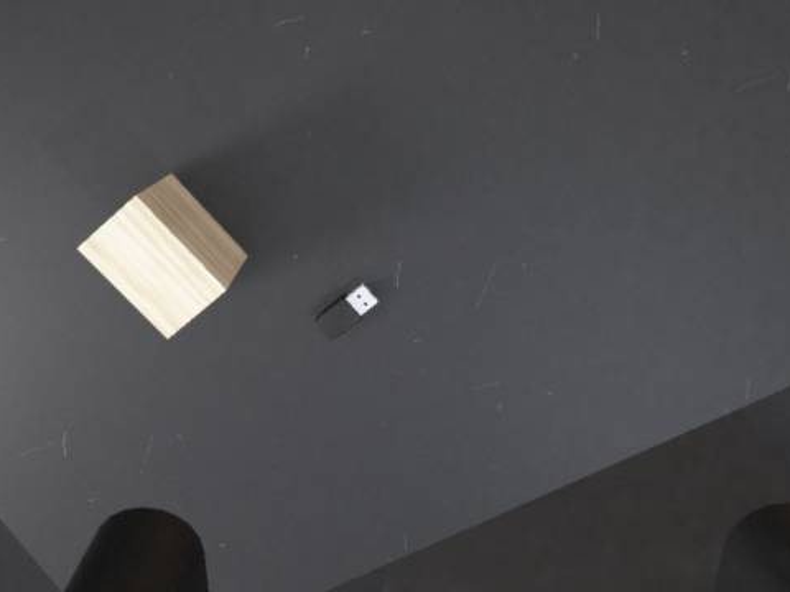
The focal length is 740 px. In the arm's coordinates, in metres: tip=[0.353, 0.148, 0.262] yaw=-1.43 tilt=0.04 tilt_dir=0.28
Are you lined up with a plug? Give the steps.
Plug: at (346, 311)
Spot straight below the gripper: (406, 176)
Error right in the image ≈ -0.031 m
Error up in the image ≈ -0.068 m
Image right, in the arm's axes = (cos(yaw), sin(yaw)) = (cos(-1.43), sin(-1.43)) = (0.140, -0.990)
Image up, in the arm's axes = (-sin(yaw), cos(yaw)) = (0.990, 0.140)
Move = error right × image right + error up × image up = -0.031 × (0.140, -0.990) + (-0.068) × (0.990, 0.140) = (-0.072, 0.021) m
Goal = tip + move = (0.353, 0.148) + (-0.072, 0.021) = (0.281, 0.169) m
Length of the move = √((-0.072)² + 0.021²) = 0.075 m
Lined up (within 0.02 m)? 0.075 ≥ 0.02, so no
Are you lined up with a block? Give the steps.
Block: at (165, 255)
Spot straight below the gripper: (406, 176)
Error right in the image ≈ -0.106 m
Error up in the image ≈ -0.024 m
Image right, in the arm's axes = (cos(yaw), sin(yaw)) = (cos(-1.43), sin(-1.43)) = (0.140, -0.990)
Image up, in the arm's axes = (-sin(yaw), cos(yaw)) = (0.990, 0.140)
Move = error right × image right + error up × image up = -0.106 × (0.140, -0.990) + (-0.024) × (0.990, 0.140) = (-0.039, 0.102) m
Goal = tip + move = (0.353, 0.148) + (-0.039, 0.102) = (0.314, 0.250) m
Length of the move = √((-0.039)² + 0.102²) = 0.109 m
Lined up (within 0.02 m)? 0.109 ≥ 0.02, so no
